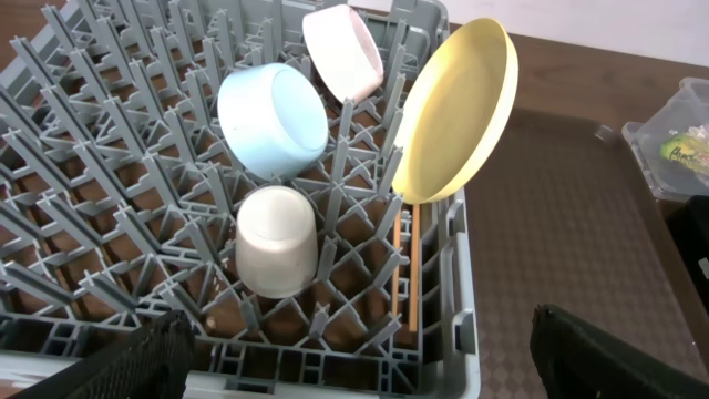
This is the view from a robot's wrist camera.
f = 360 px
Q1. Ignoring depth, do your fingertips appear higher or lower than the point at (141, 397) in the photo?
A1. higher

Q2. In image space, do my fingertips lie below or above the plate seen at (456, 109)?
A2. below

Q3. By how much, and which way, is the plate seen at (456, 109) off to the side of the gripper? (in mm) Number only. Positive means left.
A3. -101

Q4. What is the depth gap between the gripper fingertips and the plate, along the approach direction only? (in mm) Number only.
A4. 299

